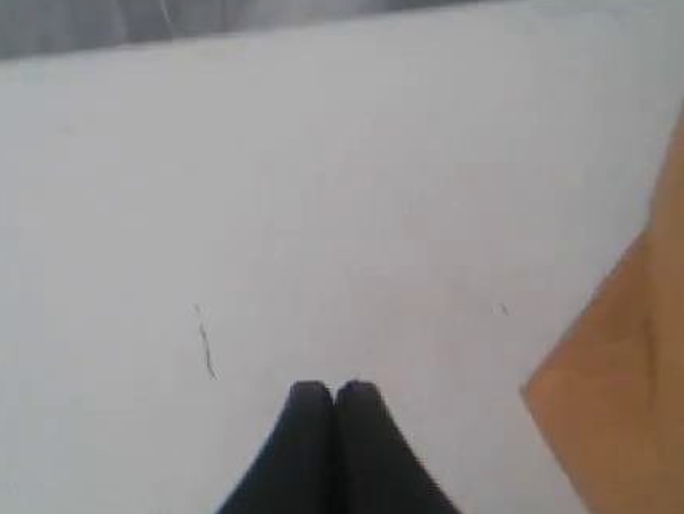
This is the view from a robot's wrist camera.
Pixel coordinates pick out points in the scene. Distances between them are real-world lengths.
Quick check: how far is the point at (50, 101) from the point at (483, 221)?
28.7 cm.
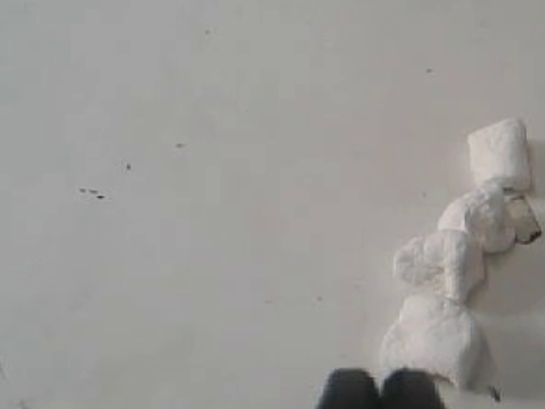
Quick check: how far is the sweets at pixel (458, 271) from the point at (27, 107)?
16.9 cm.
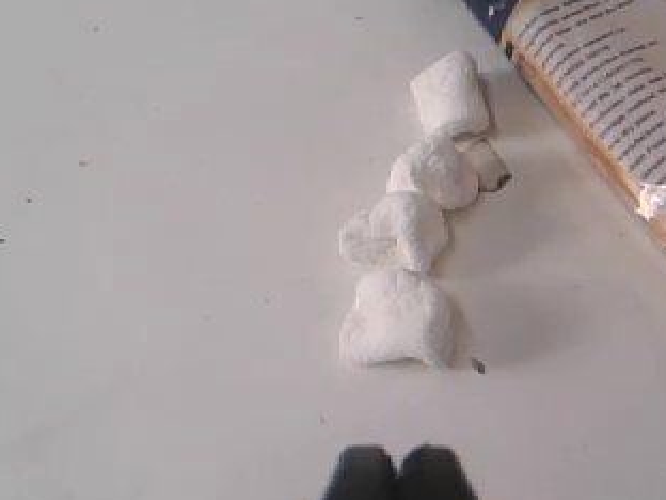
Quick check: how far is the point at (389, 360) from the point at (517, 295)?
4.0 cm.
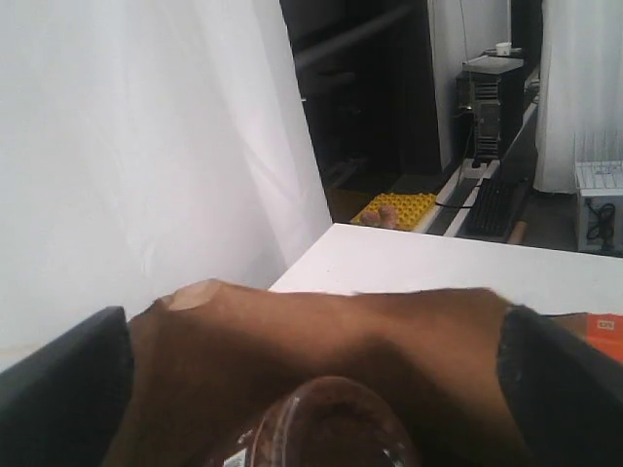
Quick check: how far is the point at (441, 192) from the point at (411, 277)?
176.7 cm.
